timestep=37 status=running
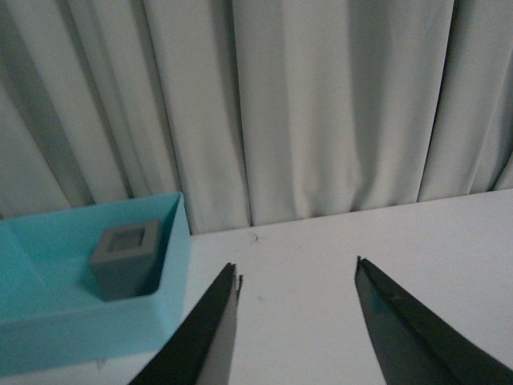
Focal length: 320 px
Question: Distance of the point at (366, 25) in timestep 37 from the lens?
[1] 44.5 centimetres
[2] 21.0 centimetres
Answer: [1] 44.5 centimetres

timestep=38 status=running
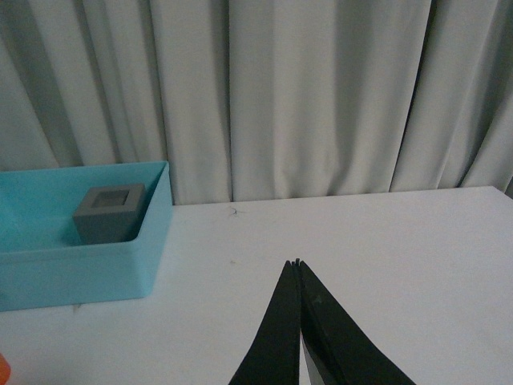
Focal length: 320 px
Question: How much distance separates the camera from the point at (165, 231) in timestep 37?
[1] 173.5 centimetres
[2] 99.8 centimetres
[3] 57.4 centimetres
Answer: [3] 57.4 centimetres

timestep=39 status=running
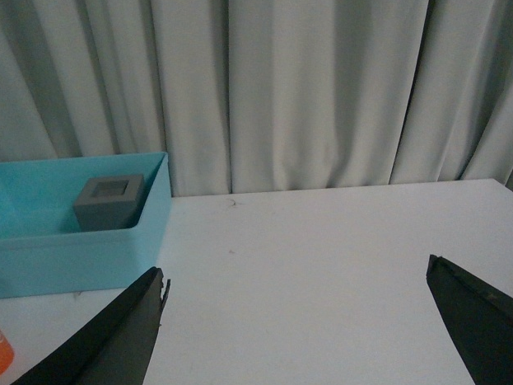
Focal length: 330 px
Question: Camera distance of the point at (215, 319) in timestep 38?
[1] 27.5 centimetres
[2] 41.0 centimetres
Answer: [2] 41.0 centimetres

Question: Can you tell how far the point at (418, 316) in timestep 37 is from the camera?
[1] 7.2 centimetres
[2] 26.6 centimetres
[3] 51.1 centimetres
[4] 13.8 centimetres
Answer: [1] 7.2 centimetres

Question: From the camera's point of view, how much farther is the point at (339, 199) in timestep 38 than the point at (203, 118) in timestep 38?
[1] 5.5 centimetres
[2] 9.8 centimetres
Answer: [2] 9.8 centimetres

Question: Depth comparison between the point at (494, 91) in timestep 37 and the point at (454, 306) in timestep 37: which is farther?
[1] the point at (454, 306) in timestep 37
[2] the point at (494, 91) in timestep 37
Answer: [2] the point at (494, 91) in timestep 37

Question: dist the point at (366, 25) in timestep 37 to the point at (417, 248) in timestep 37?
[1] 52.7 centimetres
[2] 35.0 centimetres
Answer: [2] 35.0 centimetres

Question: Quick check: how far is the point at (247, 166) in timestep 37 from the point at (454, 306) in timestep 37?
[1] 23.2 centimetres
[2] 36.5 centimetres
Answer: [2] 36.5 centimetres

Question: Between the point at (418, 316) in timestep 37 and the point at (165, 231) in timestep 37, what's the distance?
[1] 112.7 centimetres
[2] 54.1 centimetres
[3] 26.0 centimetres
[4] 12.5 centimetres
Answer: [2] 54.1 centimetres

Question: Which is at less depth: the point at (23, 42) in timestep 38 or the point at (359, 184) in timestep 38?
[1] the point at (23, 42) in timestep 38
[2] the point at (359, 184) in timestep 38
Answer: [1] the point at (23, 42) in timestep 38

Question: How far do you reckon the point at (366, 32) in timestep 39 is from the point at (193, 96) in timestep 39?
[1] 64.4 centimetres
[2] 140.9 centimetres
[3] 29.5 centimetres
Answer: [3] 29.5 centimetres

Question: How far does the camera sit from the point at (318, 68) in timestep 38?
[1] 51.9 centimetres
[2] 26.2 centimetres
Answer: [1] 51.9 centimetres

